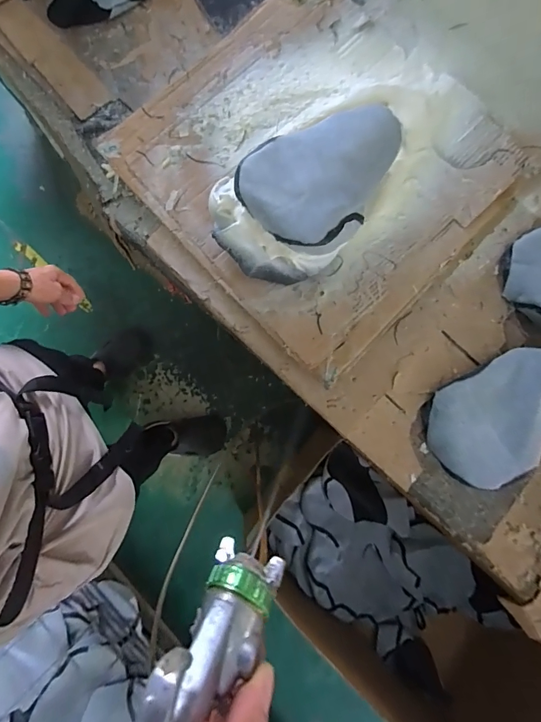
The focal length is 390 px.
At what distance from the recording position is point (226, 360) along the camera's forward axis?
1.402 metres

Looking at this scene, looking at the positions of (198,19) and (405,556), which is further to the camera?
(405,556)

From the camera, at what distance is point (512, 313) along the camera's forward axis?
0.709m

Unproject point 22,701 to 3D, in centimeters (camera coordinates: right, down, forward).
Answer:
(-60.1, 77.9, 105.9)

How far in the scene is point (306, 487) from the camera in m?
1.293

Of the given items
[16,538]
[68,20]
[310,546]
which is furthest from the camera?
[310,546]

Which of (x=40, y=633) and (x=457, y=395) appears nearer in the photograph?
(x=457, y=395)

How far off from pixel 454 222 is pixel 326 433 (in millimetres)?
804

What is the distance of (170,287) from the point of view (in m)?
1.286

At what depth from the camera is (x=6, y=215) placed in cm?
135.4

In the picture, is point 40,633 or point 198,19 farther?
point 40,633

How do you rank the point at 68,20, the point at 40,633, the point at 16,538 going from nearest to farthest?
the point at 16,538, the point at 68,20, the point at 40,633

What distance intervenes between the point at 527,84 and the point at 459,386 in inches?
23.18

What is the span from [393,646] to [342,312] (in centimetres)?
125.9

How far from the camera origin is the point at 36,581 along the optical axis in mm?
423

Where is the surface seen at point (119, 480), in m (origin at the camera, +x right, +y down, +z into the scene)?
(-0.195, 0.138, 0.518)

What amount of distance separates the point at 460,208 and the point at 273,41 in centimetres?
45.8

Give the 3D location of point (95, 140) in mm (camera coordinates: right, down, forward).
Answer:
(-322, -411, 639)

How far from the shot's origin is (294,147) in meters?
0.529

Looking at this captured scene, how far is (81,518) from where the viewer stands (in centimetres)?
45.8

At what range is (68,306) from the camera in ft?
2.148

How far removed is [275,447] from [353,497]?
28.0cm

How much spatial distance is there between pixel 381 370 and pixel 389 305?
0.108 m
